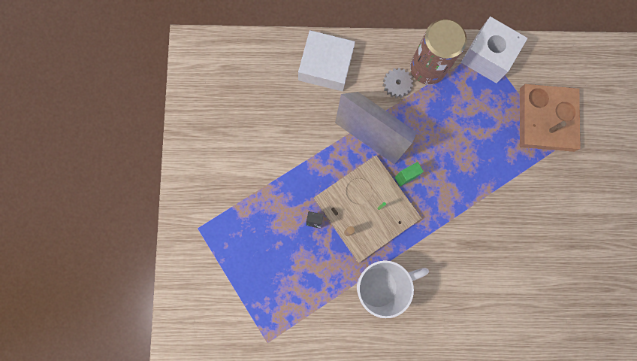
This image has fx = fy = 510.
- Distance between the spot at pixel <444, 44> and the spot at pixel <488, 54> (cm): 12cm
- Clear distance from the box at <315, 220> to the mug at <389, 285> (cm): 9cm
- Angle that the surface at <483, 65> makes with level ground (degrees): 90 degrees
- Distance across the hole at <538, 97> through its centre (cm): 4cm
